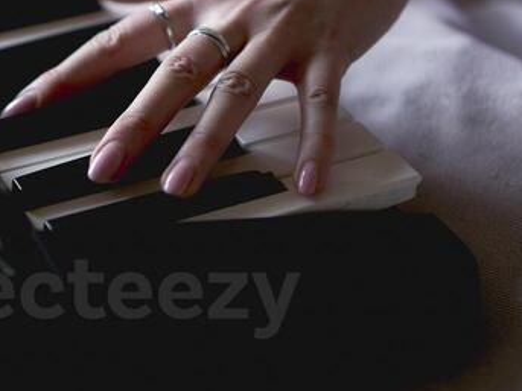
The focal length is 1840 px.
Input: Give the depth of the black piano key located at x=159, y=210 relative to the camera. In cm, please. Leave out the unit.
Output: 62.2
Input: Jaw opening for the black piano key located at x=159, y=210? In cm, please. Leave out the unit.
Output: 1.2
